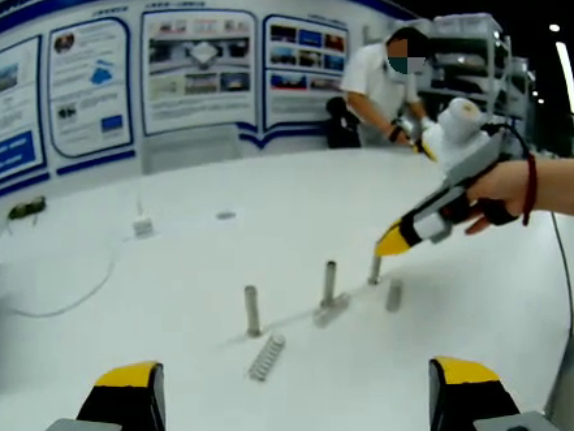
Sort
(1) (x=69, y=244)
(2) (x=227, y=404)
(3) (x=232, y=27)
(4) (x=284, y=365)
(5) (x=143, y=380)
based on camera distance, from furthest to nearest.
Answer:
1. (3) (x=232, y=27)
2. (1) (x=69, y=244)
3. (4) (x=284, y=365)
4. (2) (x=227, y=404)
5. (5) (x=143, y=380)

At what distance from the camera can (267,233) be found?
19.20 inches

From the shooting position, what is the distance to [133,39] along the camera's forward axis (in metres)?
1.55

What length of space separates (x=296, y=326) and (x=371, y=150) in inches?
52.22

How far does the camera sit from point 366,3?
2.37 m

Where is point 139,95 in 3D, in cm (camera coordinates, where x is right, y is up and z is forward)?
(-111.5, 92.9, 175.2)

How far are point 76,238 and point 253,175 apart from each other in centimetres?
57.1

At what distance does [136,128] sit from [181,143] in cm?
110.5

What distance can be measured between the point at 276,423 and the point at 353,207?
0.50 m

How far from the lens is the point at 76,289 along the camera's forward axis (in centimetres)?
31.9

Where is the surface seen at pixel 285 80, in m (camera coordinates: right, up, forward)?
(-0.016, 1.239, 2.315)

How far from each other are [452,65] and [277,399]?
416.1 cm

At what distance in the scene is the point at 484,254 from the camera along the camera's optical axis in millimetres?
401

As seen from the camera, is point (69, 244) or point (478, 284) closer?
point (478, 284)

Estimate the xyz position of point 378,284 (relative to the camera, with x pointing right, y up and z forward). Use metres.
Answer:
(0.121, -0.090, 0.343)

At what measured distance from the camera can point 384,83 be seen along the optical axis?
1371 mm

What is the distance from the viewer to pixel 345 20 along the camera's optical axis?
2.35 m

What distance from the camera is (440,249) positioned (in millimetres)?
426

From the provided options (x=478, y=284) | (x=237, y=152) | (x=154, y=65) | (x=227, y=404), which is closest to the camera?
(x=227, y=404)

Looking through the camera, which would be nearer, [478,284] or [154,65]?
[478,284]

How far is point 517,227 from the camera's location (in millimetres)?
511

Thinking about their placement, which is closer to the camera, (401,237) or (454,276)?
(401,237)

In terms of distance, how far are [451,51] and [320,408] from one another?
3176 mm
